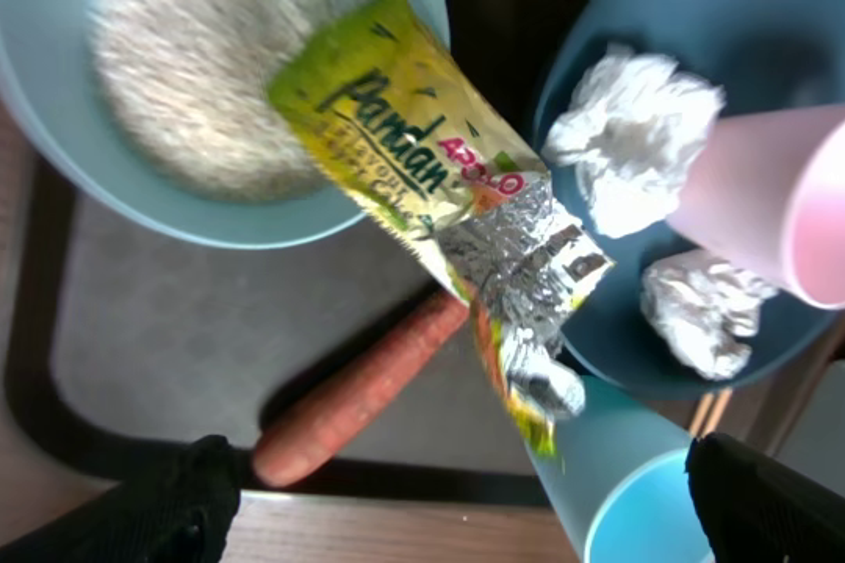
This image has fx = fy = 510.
Operator: What's the fingertip-to-target distance if the target is the cup at (775,219) (centimeters)? No need to be exact.
Robot: 15
Operator: What's the fingertip-to-target distance if the target is the wrapper at (704,296) (centimeters)? No need to be exact.
Robot: 18
